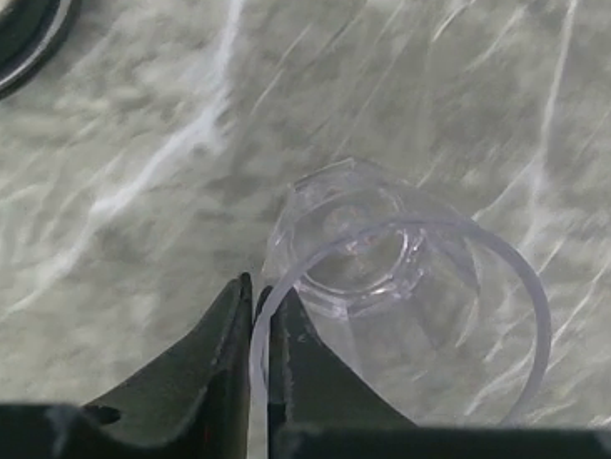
Question: the spot at <70, 366> further than 8.7 centimetres from cam
(yes/no)
Answer: Yes

Question: Could you check which is nearer to the camera, the spot at <426, 294> or the spot at <177, 359>? Answer in a sentence.
Answer: Out of the spot at <426, 294> and the spot at <177, 359>, closest to the camera is the spot at <177, 359>.

Question: Can you tell if the spot at <161, 378> is closer to the camera than the spot at <336, 307>? (yes/no)
Answer: Yes

Question: how far is it the spot at <426, 294> to the spot at <70, 366>
Answer in a sentence.
Answer: distance from the spot at <426, 294> to the spot at <70, 366> is roughly 11.6 centimetres

Question: From where this photo was taken, how far away is the spot at <242, 252>? Answer in a sentence.
Answer: The distance from the camera to the spot at <242, 252> is 20.0 centimetres.

Question: I need to know: is the spot at <134, 122> over 10 centimetres from the camera? (yes/no)
Answer: Yes

